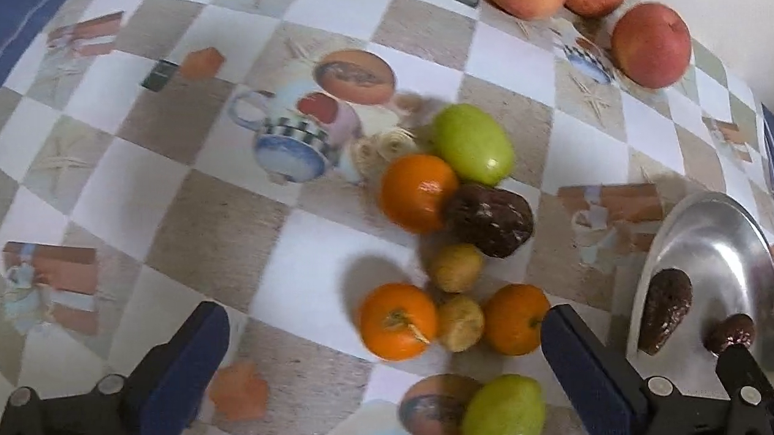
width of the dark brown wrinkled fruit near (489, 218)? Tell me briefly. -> Roughly 2.9 cm.
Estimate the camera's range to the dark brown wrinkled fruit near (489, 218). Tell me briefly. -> Maybe 16.0 cm.
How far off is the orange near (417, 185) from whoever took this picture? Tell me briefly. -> 17.3 cm.
